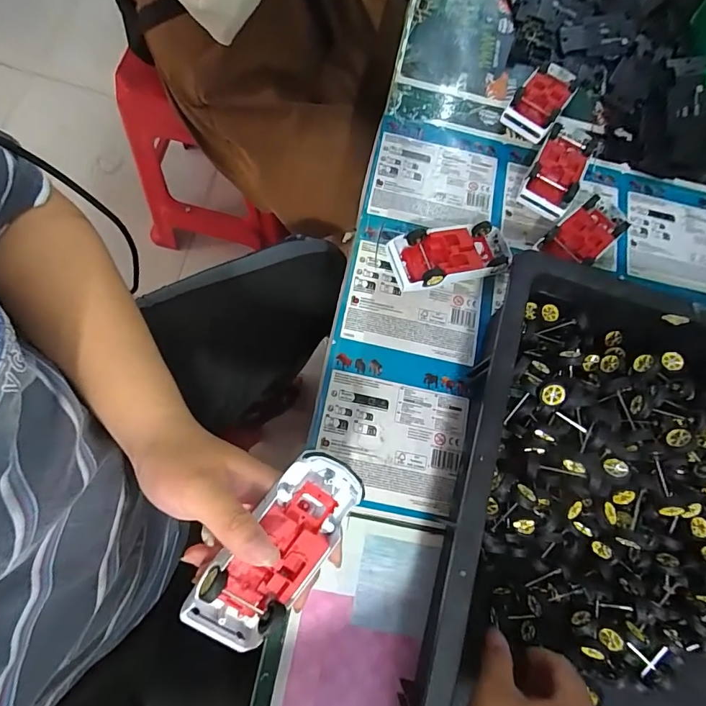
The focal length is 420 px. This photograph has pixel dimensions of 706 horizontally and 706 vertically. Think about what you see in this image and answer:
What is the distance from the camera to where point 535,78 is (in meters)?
0.48

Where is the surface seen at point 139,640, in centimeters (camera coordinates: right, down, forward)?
(-19.6, 26.5, 38.5)

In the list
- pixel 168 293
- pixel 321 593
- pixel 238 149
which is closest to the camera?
pixel 321 593

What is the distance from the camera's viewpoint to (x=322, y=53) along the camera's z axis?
2.176 ft

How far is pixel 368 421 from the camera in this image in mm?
387

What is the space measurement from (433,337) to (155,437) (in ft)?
0.86

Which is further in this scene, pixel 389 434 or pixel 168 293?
pixel 168 293

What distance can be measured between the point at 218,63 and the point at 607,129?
0.53 m

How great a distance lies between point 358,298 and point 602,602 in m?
0.33

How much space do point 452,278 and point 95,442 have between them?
0.33 metres

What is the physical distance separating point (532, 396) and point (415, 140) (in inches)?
12.74

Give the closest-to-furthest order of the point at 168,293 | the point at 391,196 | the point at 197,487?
the point at 197,487 < the point at 391,196 < the point at 168,293

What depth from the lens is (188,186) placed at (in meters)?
1.29

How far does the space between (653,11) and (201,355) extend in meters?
0.74

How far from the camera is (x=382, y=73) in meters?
0.73

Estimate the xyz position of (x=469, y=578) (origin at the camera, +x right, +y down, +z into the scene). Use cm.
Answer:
(7.6, 14.7, 27.3)

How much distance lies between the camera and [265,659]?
329mm

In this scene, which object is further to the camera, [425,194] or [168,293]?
[168,293]

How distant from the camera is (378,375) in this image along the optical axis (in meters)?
0.40

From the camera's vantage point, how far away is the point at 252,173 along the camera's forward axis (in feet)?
2.37

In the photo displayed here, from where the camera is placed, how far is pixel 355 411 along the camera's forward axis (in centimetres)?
38.8

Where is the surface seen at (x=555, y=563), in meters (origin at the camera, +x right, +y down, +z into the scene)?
(0.169, 0.177, 0.352)

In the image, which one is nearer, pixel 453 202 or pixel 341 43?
pixel 453 202
